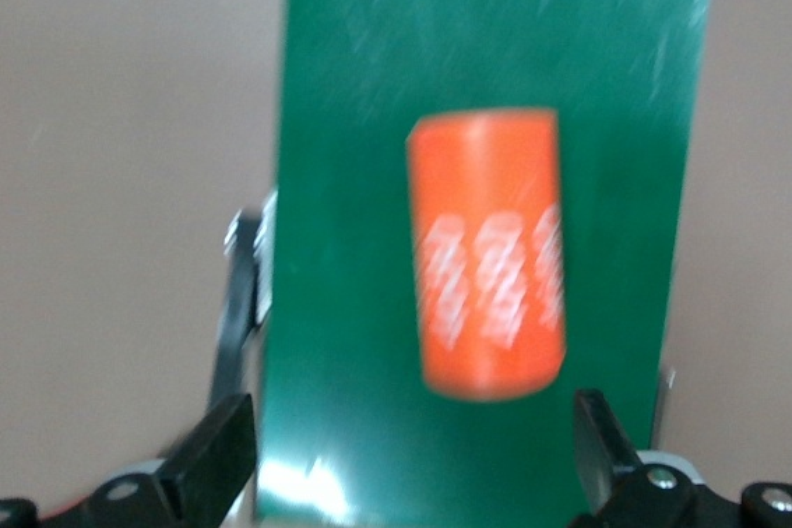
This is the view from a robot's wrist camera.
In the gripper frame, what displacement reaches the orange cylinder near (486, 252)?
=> Right 0.9 inches, then up 1.7 inches, then forward 0.7 inches.
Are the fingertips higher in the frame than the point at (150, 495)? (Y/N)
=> Y.
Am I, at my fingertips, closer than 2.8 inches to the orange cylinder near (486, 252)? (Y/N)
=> Y.
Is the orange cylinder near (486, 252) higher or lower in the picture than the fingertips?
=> Higher.
